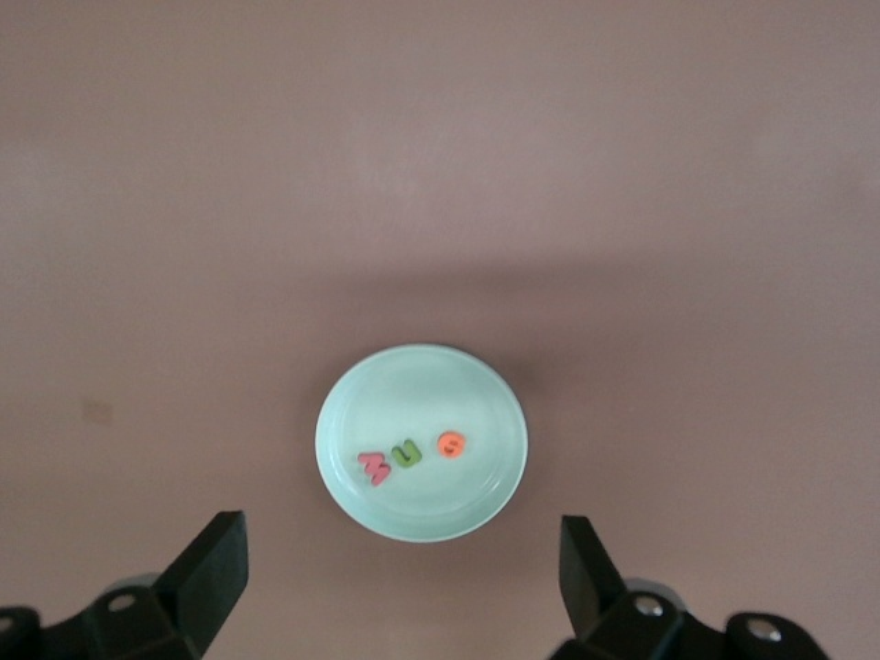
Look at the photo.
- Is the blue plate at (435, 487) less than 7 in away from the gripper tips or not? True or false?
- False.
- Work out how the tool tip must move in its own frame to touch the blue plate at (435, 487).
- Right: 0.2 in, then down: 5.4 in, then forward: 13.9 in.
